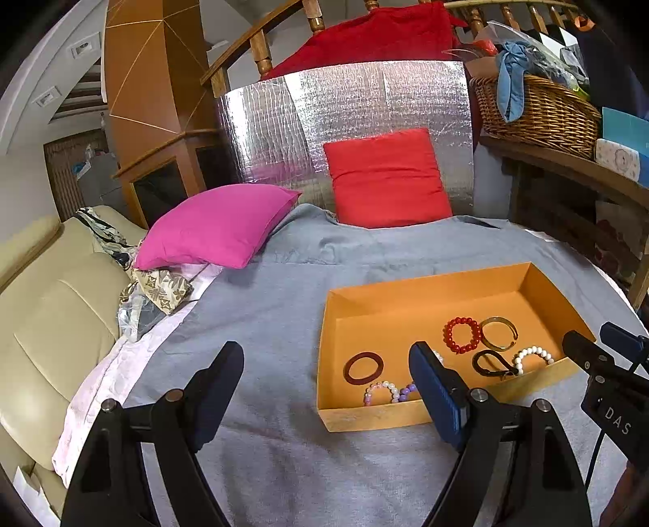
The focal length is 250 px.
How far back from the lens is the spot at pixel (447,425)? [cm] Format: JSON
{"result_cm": 6.6}

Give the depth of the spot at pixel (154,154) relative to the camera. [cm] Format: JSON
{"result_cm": 68.2}

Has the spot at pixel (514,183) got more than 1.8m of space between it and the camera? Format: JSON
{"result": false}

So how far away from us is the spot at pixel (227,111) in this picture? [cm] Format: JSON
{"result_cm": 78.9}

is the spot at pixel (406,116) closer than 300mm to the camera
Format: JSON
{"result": false}

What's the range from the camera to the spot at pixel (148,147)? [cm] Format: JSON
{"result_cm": 67.1}

